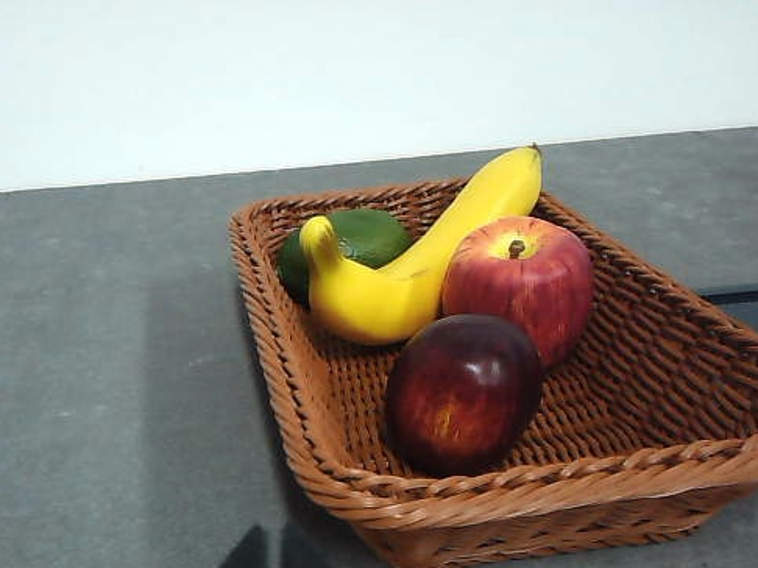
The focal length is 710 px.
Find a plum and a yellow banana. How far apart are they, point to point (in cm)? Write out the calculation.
Plum: at (462, 392), depth ≈ 26.7 cm
Yellow banana: at (420, 258), depth ≈ 37.9 cm
Offset in the image plane ≈ 7.0 cm
Depth offset = 37.9 − 26.7 = 11.2 cm
Total distance = √(offset in the image plane² + depth offset²) = √(7.0² + 11.2²) = 13.2 cm
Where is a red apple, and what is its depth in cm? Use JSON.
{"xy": [520, 281], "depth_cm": 31.8}
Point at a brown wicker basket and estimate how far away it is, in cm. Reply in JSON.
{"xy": [498, 500], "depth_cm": 21.3}
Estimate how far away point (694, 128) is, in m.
0.76
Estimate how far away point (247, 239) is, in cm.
39.2
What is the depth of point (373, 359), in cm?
37.7
